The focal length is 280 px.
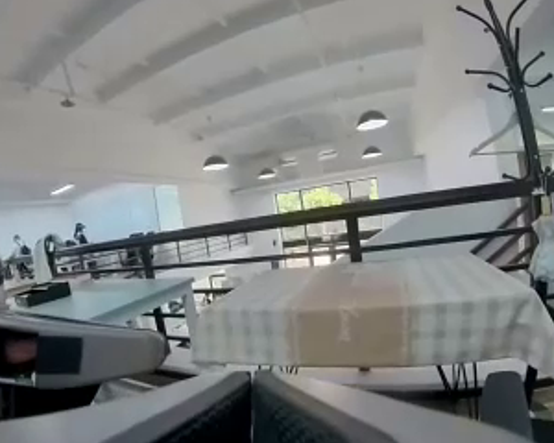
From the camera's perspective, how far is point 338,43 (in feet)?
11.051

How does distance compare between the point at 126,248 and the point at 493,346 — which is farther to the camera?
the point at 126,248

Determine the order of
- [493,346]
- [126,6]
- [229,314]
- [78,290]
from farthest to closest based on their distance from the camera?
[126,6] → [78,290] → [229,314] → [493,346]

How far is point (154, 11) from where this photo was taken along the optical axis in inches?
95.64

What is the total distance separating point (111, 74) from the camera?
3131mm

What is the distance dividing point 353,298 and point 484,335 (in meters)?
0.378

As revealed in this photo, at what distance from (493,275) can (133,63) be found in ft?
13.298

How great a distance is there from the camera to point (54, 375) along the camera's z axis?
93mm

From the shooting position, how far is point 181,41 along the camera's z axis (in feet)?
9.663

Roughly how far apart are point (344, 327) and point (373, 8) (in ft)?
11.931

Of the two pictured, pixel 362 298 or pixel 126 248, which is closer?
pixel 362 298

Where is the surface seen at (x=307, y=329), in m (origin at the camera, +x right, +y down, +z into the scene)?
(0.091, 0.311, 0.770)

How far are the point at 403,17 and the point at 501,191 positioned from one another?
3096mm

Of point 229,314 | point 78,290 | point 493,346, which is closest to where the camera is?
point 493,346

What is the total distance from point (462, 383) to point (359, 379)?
54.5 centimetres

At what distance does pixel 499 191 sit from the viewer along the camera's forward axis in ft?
3.649

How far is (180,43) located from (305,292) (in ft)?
11.143

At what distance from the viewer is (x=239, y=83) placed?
12.745 feet

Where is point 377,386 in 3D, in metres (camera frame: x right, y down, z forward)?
(0.544, 0.858, 1.298)

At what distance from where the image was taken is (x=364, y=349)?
721 mm

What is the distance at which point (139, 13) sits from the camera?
2.394m

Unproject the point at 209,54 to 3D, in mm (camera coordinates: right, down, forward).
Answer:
(-828, -2166, 3249)

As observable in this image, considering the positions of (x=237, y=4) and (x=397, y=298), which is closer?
(x=397, y=298)
